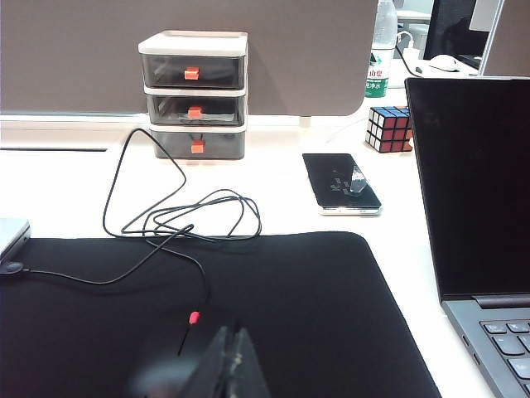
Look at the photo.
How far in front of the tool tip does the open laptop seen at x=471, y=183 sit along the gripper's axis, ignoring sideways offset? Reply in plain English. The open laptop: 22.2cm.
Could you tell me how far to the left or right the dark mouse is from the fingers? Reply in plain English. My estimate is 6.1cm left.
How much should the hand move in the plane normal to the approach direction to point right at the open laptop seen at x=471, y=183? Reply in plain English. It's 17.6cm right and 7.6cm down.
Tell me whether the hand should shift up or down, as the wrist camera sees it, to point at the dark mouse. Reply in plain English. Down, in its own frame.
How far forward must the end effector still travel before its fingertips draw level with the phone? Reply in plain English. The phone: 35.7cm.
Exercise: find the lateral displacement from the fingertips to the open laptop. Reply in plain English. Looks like 17.6cm right.
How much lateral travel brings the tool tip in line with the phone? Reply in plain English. Estimate: 9.3cm right.
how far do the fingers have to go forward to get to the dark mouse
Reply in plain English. About 9.8cm, forward only.
